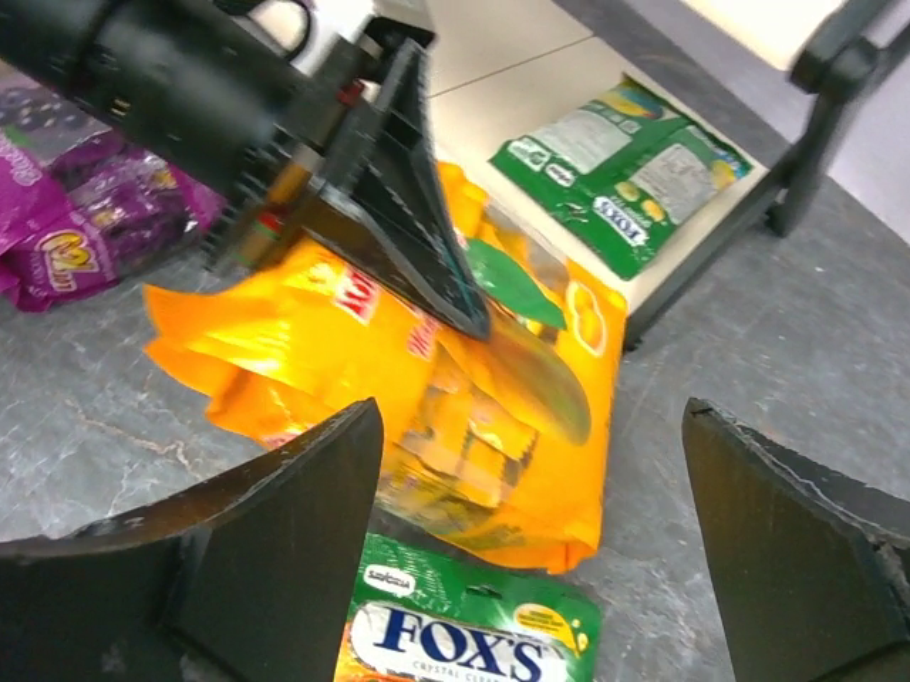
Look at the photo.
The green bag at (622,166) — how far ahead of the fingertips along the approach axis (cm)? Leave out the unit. 29.4
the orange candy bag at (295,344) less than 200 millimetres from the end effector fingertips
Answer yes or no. yes
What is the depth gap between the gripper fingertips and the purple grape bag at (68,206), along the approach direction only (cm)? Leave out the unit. 15.8
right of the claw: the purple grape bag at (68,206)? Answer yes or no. no
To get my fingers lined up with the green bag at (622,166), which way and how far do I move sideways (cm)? right by 6.2
